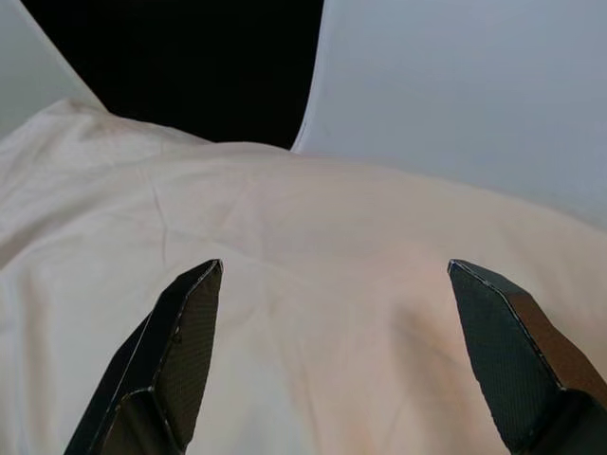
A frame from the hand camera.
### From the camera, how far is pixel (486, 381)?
~3.5 in

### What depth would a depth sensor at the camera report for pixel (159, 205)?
~10.0 in

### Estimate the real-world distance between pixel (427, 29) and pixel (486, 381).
~13.4 in

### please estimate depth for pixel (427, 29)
~13.7 in

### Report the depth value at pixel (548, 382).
~2.7 in

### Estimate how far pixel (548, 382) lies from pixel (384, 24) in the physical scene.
~14.6 in

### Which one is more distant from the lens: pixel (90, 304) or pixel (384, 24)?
Pixel (384, 24)

